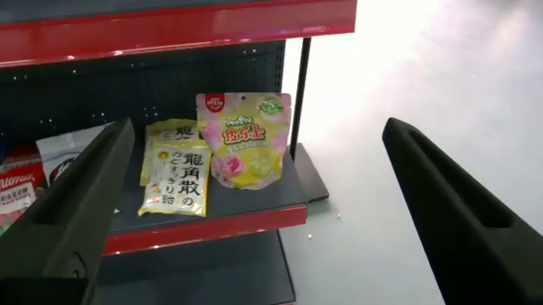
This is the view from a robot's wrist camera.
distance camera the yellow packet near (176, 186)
From the lens, the yellow packet near (176, 186) is about 673 millimeters away.
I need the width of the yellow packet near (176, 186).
The yellow packet near (176, 186) is roughly 123 millimeters across.
